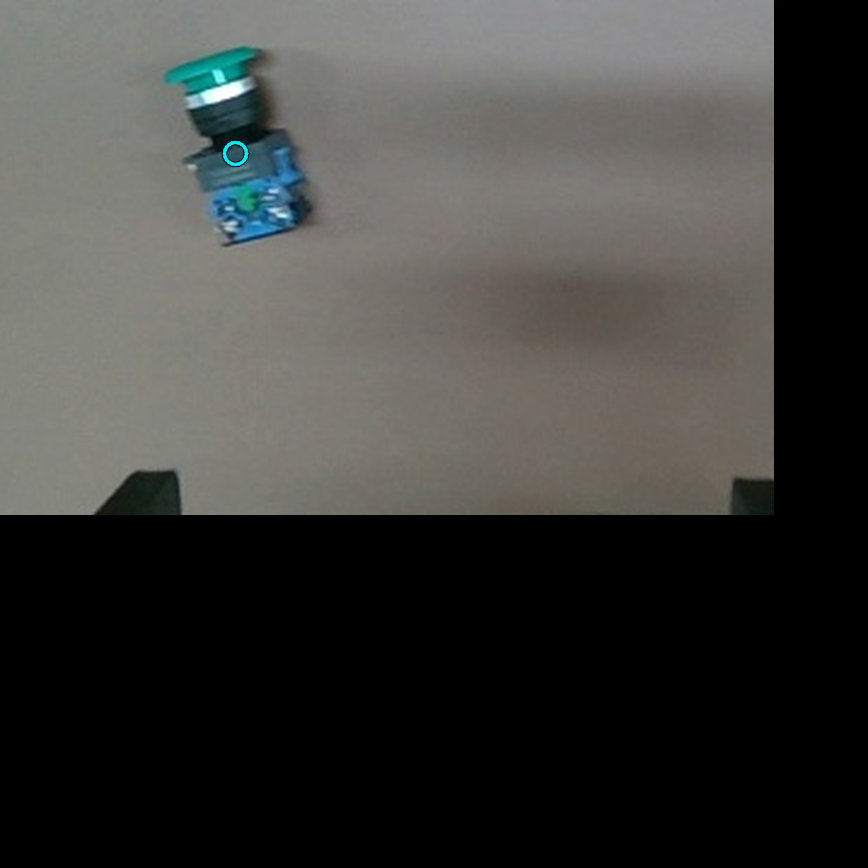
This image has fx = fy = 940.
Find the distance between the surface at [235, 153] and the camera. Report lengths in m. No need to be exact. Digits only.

0.38

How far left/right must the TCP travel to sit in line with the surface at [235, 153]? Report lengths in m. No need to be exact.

left 0.11

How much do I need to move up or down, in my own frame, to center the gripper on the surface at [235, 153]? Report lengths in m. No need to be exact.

up 0.04

